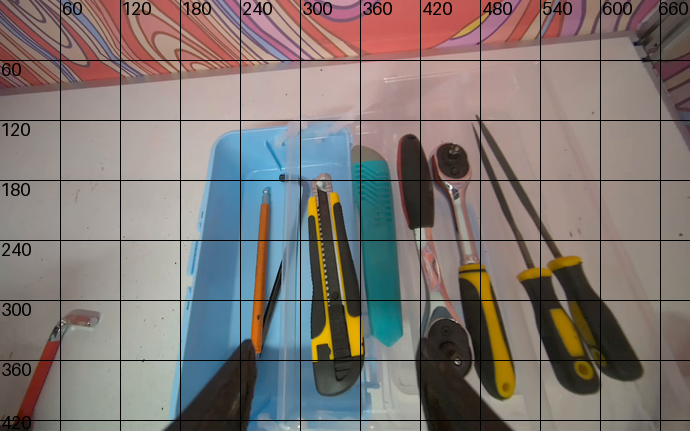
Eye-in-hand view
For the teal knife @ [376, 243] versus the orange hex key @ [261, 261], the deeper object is the orange hex key.
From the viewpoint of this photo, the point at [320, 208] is 21.2 cm away.
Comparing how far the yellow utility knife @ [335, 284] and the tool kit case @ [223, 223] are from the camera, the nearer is the yellow utility knife.
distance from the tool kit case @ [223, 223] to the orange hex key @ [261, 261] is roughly 5.9 cm
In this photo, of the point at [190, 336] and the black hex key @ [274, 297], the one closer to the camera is the point at [190, 336].
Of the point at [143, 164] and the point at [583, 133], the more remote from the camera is the point at [143, 164].
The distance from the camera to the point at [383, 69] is 37.1 cm.
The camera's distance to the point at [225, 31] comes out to 39.0 cm.
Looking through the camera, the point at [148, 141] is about 38.5 cm away.
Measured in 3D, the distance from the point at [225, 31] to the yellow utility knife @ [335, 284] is 42.3 cm.
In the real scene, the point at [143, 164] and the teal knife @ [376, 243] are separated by 38.1 cm, point to point.
